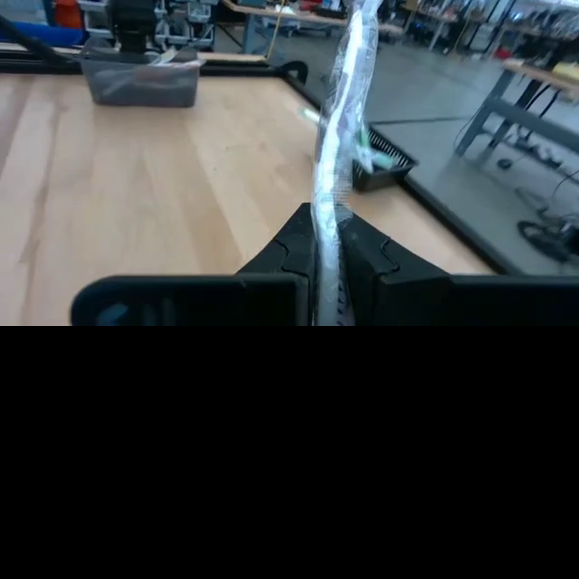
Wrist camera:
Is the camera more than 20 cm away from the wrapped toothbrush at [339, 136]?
no

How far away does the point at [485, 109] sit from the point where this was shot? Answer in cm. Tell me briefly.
I'd estimate 245 cm.

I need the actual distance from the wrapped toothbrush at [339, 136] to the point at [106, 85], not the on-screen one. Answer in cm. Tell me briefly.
Around 55 cm.

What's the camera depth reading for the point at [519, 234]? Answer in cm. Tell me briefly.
The camera is 188 cm from the point at [519, 234].

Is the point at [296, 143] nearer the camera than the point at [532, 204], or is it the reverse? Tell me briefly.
The point at [296, 143] is nearer.

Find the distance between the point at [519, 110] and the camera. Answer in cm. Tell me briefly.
About 227 cm from the camera.

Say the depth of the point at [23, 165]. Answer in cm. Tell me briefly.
I'd say 37 cm.

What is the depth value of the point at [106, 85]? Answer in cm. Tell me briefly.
Approximately 51 cm.

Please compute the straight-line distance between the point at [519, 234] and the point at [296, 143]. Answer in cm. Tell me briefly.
Estimated: 205 cm.

